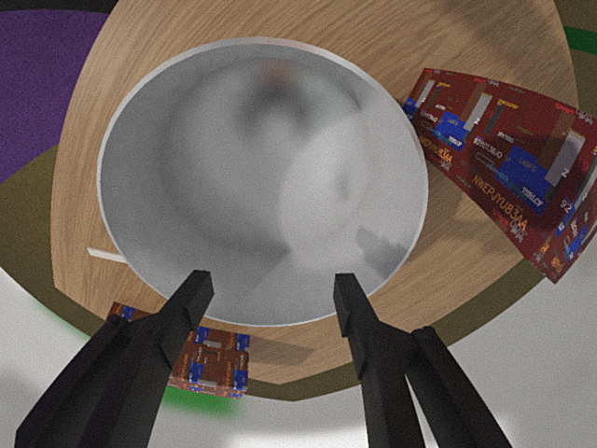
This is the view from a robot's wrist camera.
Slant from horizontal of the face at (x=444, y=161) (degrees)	90
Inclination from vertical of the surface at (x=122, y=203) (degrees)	0
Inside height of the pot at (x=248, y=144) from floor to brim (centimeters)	8
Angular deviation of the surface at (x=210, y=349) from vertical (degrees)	0
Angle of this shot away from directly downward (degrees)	38
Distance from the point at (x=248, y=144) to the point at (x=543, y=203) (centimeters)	18
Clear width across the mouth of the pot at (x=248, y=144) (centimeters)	17
